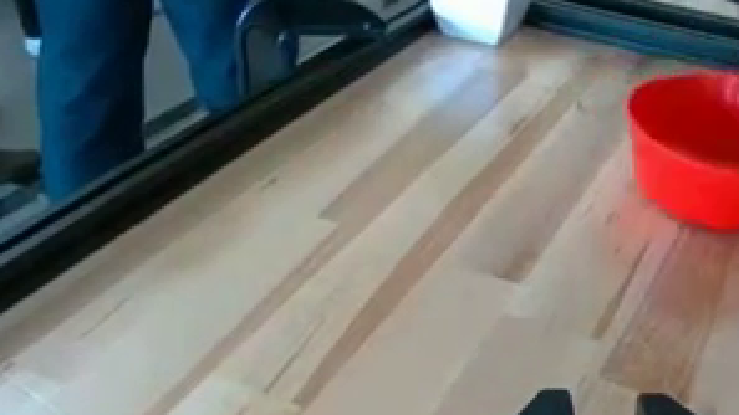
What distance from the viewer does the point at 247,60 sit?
0.60m

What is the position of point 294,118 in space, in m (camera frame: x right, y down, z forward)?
(-0.043, -0.055, 0.536)

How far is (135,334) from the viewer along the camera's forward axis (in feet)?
1.18

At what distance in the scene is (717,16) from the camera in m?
0.65

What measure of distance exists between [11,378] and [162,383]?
5.6 centimetres

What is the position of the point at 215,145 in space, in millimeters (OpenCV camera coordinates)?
(-82, -33, 480)

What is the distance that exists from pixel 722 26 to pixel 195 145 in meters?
0.43

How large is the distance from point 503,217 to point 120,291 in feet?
0.62

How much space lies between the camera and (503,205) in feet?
1.46

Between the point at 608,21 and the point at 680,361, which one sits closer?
the point at 680,361

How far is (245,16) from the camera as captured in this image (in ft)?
1.94

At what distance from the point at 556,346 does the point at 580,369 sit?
0.02 m

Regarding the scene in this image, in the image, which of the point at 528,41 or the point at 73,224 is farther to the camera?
the point at 528,41

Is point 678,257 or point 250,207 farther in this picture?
point 250,207

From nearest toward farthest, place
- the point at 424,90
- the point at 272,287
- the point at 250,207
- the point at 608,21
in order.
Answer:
the point at 272,287 → the point at 250,207 → the point at 424,90 → the point at 608,21

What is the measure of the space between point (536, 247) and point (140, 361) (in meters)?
0.19

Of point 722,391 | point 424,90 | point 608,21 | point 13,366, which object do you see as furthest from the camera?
point 608,21

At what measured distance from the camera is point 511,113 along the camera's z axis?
21.40 inches

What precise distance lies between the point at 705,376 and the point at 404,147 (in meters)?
0.24

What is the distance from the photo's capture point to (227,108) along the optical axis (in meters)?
0.51

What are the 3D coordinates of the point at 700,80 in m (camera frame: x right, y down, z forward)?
(0.200, -0.079, 0.470)

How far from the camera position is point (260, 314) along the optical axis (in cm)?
36.9

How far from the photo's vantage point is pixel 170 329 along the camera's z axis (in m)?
0.36
